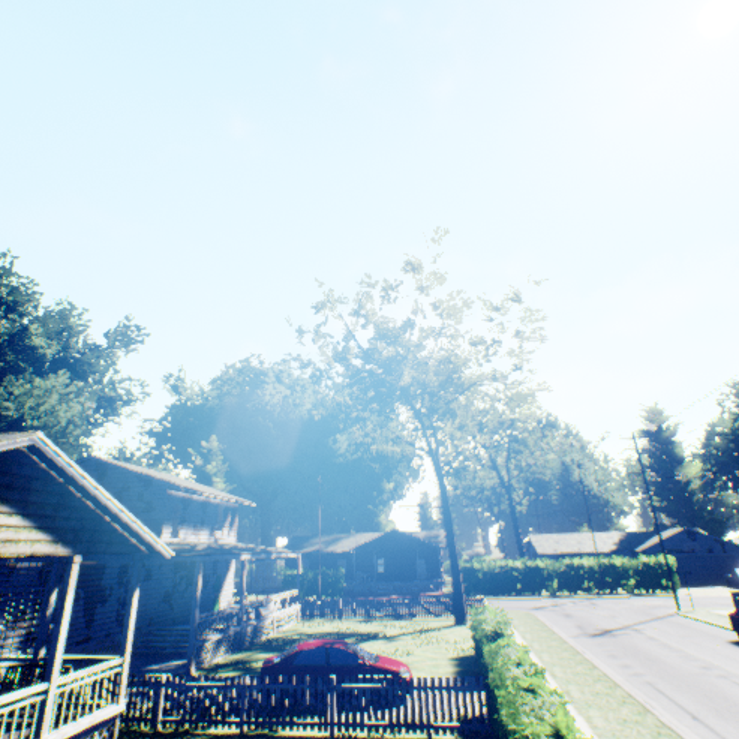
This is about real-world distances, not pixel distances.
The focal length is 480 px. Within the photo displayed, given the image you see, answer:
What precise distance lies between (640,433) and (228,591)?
68.1 meters

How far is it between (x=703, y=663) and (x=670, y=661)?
1.11m

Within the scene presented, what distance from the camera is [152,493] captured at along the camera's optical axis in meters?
28.2

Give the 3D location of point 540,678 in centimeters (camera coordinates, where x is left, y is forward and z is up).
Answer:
(-351, 1043, -636)

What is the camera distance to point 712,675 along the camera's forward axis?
17880mm

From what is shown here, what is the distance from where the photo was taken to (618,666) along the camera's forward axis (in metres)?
19.6

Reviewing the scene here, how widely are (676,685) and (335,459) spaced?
61966 mm

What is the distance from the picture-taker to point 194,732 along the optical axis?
13577mm

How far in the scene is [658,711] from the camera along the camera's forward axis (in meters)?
14.4

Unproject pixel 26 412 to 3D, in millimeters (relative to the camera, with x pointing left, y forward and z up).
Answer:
(25067, 34572, -3152)

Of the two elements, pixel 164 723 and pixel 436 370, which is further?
pixel 436 370

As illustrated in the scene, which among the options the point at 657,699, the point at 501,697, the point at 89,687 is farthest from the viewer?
the point at 657,699

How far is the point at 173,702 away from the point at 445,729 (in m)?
7.58

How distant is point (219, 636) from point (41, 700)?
1343cm

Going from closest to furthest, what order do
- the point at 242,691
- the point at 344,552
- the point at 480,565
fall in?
the point at 242,691 < the point at 480,565 < the point at 344,552

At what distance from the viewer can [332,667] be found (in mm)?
15780

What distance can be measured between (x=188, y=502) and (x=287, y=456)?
48.7m

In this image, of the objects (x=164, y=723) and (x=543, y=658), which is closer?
(x=164, y=723)

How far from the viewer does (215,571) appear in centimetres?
3305

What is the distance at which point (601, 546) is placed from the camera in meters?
61.8

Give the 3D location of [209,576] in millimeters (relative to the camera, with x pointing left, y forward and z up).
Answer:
(10625, 32200, -13569)

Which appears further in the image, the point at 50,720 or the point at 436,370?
the point at 436,370

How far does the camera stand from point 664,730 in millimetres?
12562
